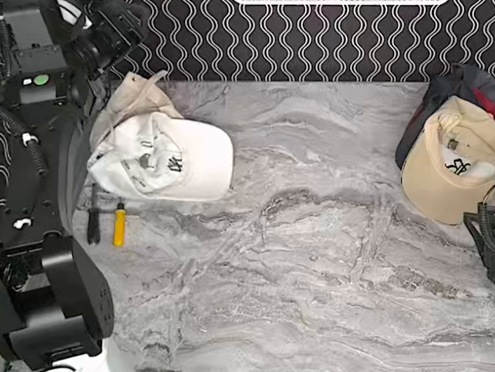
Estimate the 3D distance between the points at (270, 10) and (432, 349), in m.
0.741
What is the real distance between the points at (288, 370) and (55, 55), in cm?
57.8
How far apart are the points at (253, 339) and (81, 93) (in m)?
0.491
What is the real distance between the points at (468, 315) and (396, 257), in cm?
15.5
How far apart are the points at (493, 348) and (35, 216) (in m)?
0.718
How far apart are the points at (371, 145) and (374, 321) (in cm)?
37.7
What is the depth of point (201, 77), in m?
1.267
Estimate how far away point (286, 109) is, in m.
1.199
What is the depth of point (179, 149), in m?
1.059
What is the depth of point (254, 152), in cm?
110.6
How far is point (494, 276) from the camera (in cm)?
60.3
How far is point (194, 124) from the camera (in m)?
1.050
